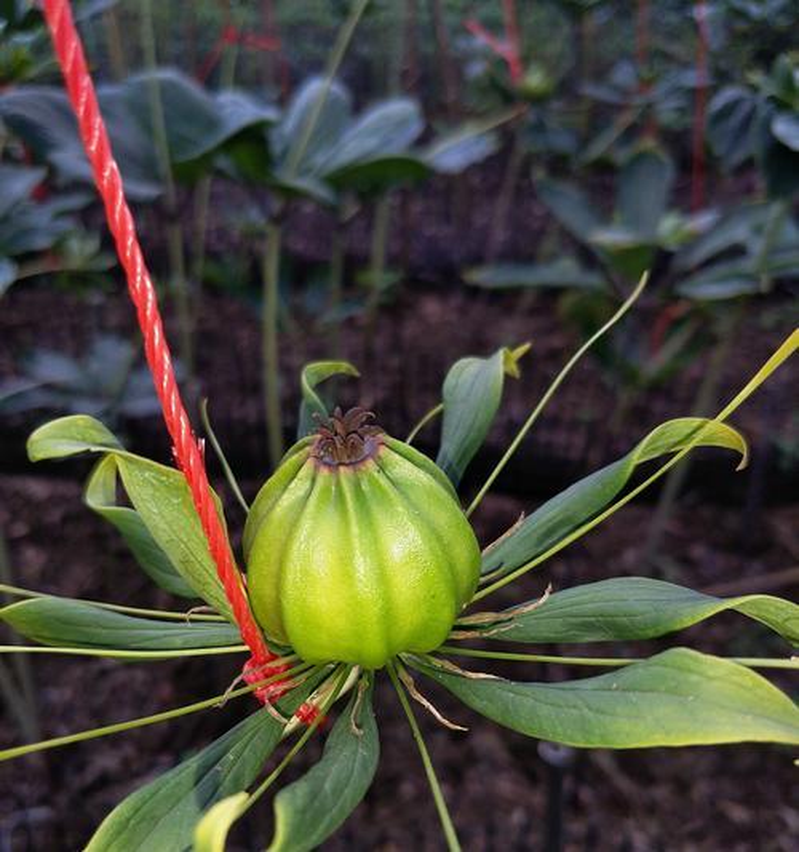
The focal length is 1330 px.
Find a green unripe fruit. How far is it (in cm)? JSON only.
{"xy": [357, 547], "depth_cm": 18.1}
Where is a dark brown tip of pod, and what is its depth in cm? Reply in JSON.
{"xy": [347, 438], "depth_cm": 18.6}
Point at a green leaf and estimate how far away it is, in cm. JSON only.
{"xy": [601, 491], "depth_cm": 20.4}
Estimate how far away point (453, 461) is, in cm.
22.2
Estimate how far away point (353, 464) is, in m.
0.184
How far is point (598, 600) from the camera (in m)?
0.196
